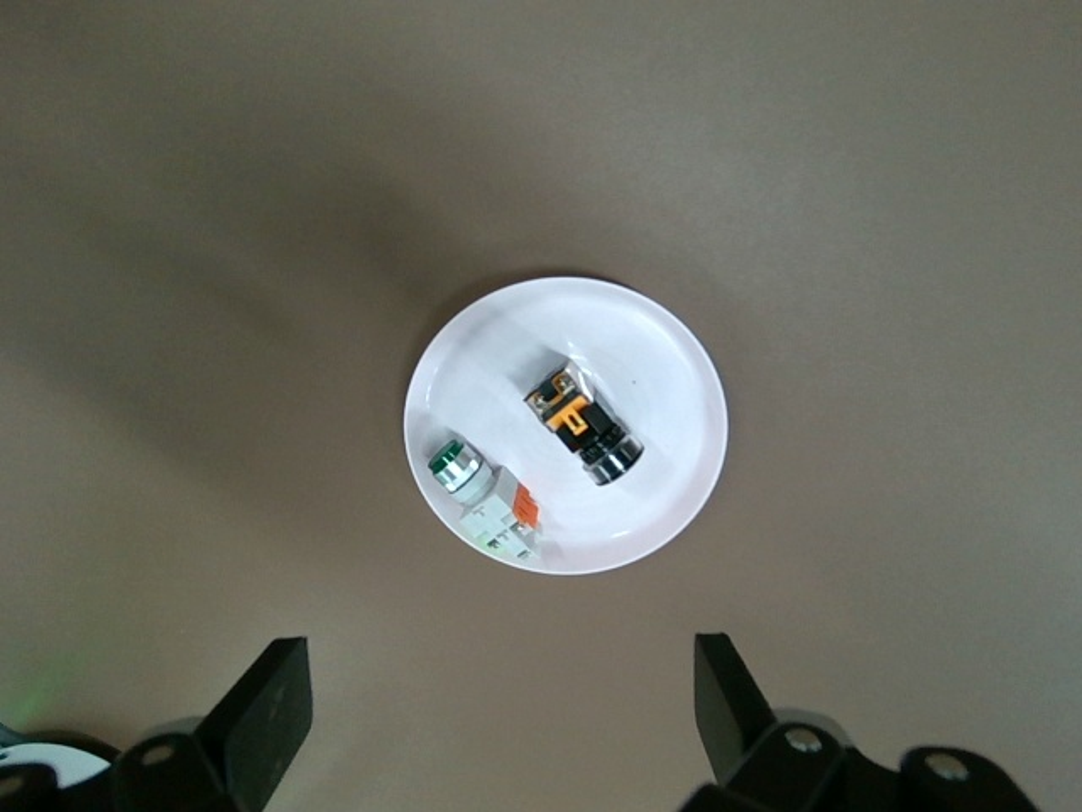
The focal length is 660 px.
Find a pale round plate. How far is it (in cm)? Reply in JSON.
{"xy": [651, 371], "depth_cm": 37.4}
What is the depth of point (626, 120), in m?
0.330
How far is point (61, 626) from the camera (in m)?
0.461
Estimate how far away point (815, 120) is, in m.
0.326
